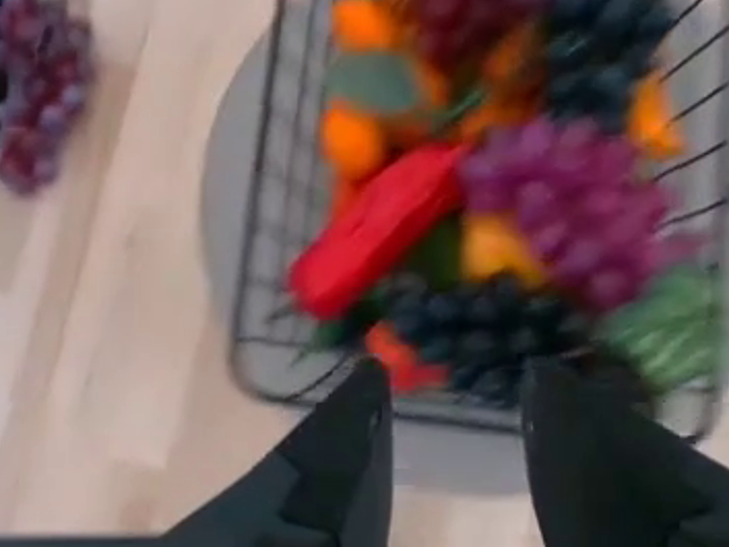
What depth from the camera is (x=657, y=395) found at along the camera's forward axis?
28.5cm

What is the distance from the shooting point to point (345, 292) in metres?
0.350

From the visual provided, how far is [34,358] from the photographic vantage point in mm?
466

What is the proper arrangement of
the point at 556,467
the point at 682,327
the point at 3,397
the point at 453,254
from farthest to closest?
the point at 3,397 → the point at 453,254 → the point at 682,327 → the point at 556,467

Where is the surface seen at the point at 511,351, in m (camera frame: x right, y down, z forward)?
(0.068, 0.036, 0.304)

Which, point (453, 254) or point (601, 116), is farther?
point (453, 254)

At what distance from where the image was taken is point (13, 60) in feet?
1.455

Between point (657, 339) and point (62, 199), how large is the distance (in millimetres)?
401

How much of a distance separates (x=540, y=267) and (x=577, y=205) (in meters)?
0.033

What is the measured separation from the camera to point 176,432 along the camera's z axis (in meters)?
0.446

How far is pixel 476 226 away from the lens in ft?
1.103

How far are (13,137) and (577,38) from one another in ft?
1.194

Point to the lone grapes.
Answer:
(36, 81)

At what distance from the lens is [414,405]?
42.7cm

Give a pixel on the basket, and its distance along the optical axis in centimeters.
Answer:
[261, 329], 44.3 centimeters

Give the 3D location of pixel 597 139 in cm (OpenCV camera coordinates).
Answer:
(10.8, -6.2, 30.4)

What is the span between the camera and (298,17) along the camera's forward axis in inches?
18.54

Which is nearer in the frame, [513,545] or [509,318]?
[509,318]

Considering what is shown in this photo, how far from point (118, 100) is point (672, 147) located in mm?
368
